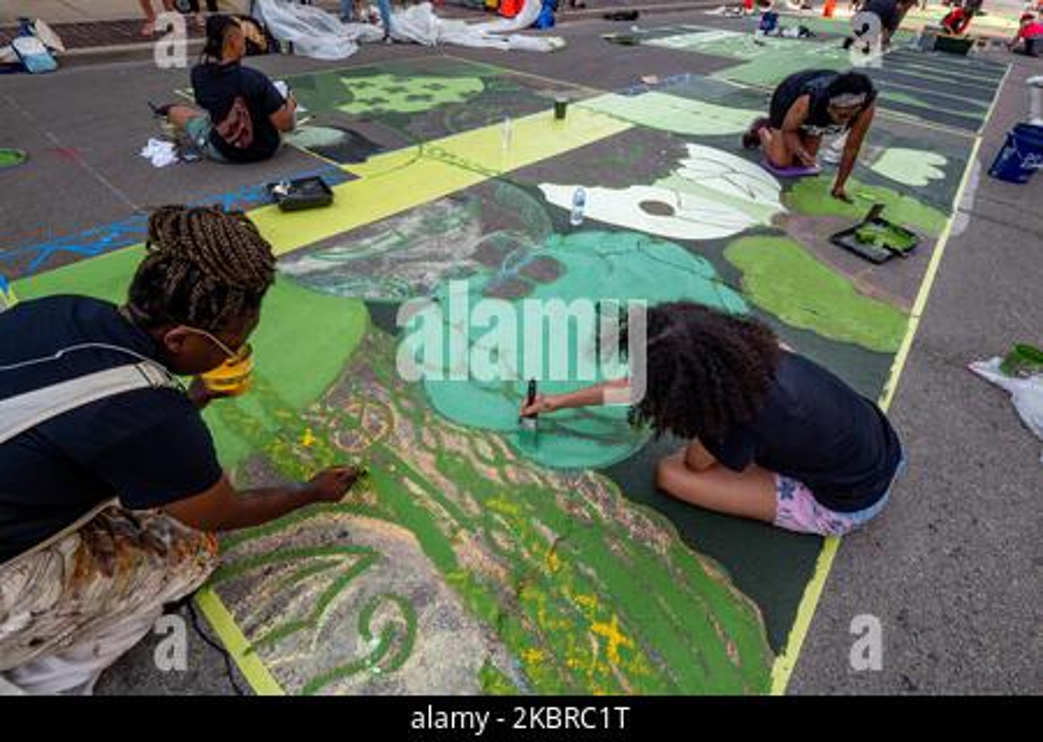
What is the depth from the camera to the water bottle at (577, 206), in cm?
431.1
